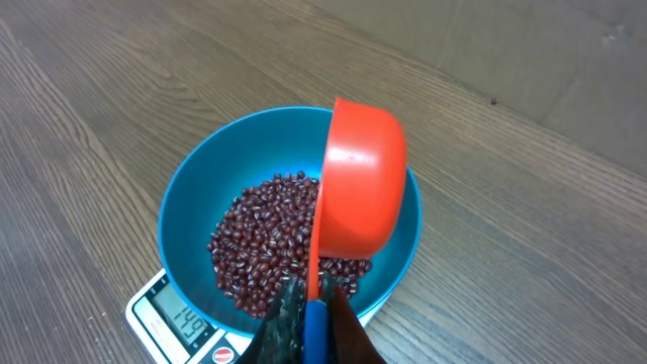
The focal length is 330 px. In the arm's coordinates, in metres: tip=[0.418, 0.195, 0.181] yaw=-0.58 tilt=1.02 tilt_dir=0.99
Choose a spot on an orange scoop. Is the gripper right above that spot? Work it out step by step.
Orange scoop: pixel (365, 160)
Where the gripper would land: (321, 361)
Error right in the image: about 0.015 m
Error up in the image: about 0.046 m
Image right, in the arm's axes = (cos(yaw), sin(yaw)) = (cos(-0.58), sin(-0.58)) = (0.836, -0.548)
Image up, in the arm's axes = (-sin(yaw), cos(yaw)) = (0.548, 0.836)
Move = error right * image right + error up * image up = 0.015 * (0.836, -0.548) + 0.046 * (0.548, 0.836) = (0.038, 0.030) m
New position = tip + move = (0.418, 0.195) + (0.038, 0.030) = (0.456, 0.225) m
Length of the move = sqrt(0.038^2 + 0.030^2) = 0.048 m
Lined up (within 0.02 m)? 0.048 >= 0.02, so no
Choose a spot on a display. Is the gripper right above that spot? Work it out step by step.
Display: pixel (189, 325)
Where the gripper would land: (321, 361)
Error right in the image: about -0.102 m
Error up in the image: about 0.022 m
Image right, in the arm's axes = (cos(yaw), sin(yaw)) = (cos(-0.58), sin(-0.58)) = (0.836, -0.548)
Image up, in the arm's axes = (-sin(yaw), cos(yaw)) = (0.548, 0.836)
Move = error right * image right + error up * image up = -0.102 * (0.836, -0.548) + 0.022 * (0.548, 0.836) = (-0.073, 0.074) m
New position = tip + move = (0.418, 0.195) + (-0.073, 0.074) = (0.345, 0.269) m
Length of the move = sqrt((-0.073)^2 + 0.074^2) = 0.104 m
Lined up (within 0.02 m)? 0.104 >= 0.02, so no
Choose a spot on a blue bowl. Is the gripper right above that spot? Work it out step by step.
Blue bowl: pixel (273, 142)
Where the gripper would land: (321, 361)
Error right in the image: about -0.040 m
Error up in the image: about 0.154 m
Image right, in the arm's axes = (cos(yaw), sin(yaw)) = (cos(-0.58), sin(-0.58)) = (0.836, -0.548)
Image up, in the arm's axes = (-sin(yaw), cos(yaw)) = (0.548, 0.836)
Move = error right * image right + error up * image up = -0.040 * (0.836, -0.548) + 0.154 * (0.548, 0.836) = (0.051, 0.151) m
New position = tip + move = (0.418, 0.195) + (0.051, 0.151) = (0.469, 0.346) m
Length of the move = sqrt(0.051^2 + 0.151^2) = 0.159 m
Lined up (within 0.02 m)? 0.159 >= 0.02, so no
